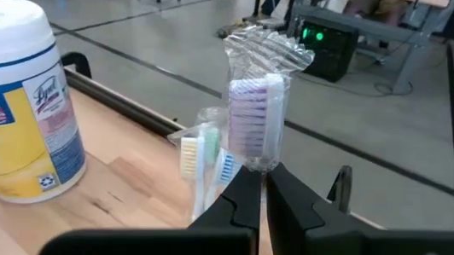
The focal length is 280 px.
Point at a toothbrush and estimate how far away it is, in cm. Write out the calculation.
Pixel: (255, 94)
Endpoints: (255, 158), (257, 78)
Size in the image = √((257 − 255)² + (158 − 78)²) = 80 px
Physical size ≈ 2.8 cm
Depth = focal length × physical size / size in the image = 280 × 2.8 / 80 = 9.8 cm
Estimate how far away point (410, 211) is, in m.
1.530
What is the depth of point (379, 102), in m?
2.545
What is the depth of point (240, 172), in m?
0.093
